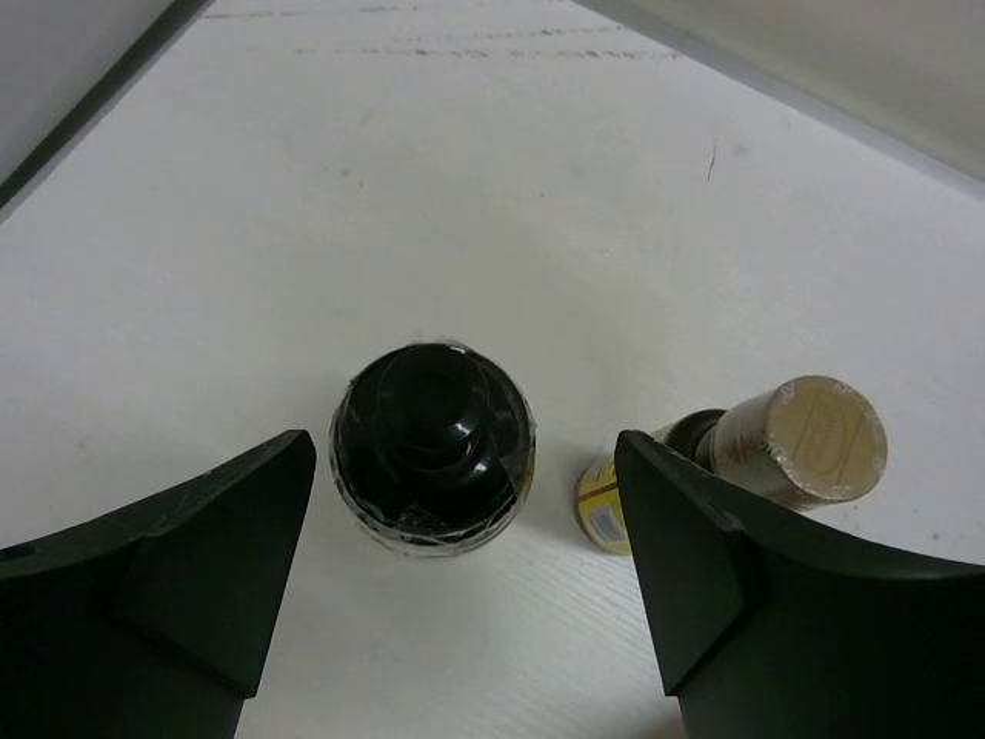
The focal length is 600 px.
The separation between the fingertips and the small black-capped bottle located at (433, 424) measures 0.7 inches.
